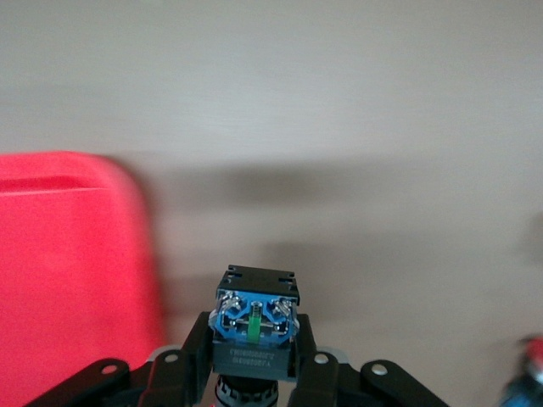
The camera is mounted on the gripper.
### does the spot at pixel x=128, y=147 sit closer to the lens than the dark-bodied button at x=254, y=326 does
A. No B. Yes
A

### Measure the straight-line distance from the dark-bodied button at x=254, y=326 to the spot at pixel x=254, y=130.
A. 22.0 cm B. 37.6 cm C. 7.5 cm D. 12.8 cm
D

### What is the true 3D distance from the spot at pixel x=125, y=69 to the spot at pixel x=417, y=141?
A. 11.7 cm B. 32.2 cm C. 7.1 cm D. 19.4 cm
D

